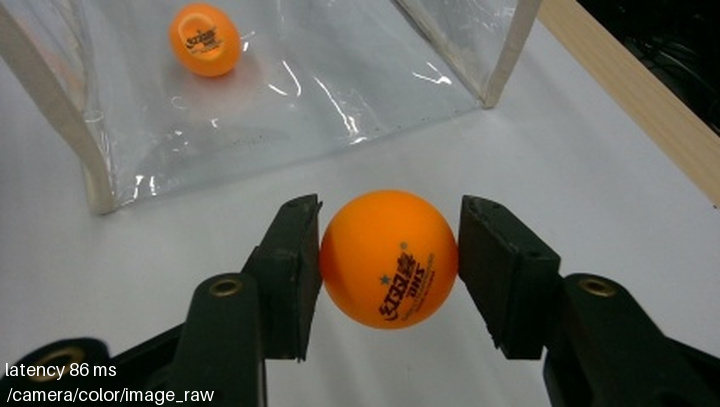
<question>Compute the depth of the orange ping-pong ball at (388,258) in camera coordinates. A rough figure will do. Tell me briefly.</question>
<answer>0.08 m or so.</answer>
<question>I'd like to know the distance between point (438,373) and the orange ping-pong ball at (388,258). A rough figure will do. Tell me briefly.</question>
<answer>Around 0.12 m.</answer>
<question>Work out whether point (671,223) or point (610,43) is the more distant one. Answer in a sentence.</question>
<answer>Point (610,43) sits farther back.</answer>
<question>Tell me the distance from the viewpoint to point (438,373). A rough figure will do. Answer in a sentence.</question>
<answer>I'd estimate 0.17 m.</answer>
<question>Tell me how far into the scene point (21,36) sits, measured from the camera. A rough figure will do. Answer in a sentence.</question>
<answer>That's 0.10 m.</answer>
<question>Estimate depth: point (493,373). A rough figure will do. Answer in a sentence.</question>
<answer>It's 0.17 m away.</answer>
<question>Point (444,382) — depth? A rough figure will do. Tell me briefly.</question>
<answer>0.17 m or so.</answer>
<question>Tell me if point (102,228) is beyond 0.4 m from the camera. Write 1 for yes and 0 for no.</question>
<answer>0</answer>
